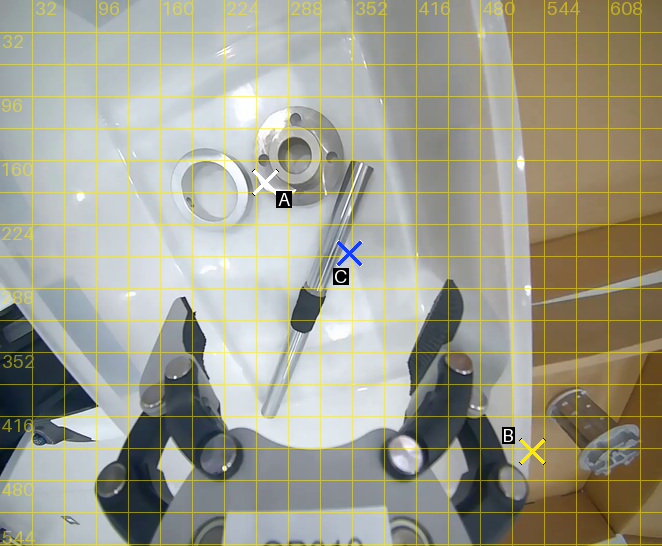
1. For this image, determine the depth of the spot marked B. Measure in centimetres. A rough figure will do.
27 centimeters
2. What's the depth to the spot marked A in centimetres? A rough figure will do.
17 centimeters
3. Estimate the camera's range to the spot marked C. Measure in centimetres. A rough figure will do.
19 centimeters
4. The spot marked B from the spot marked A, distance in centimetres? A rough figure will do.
40 centimeters
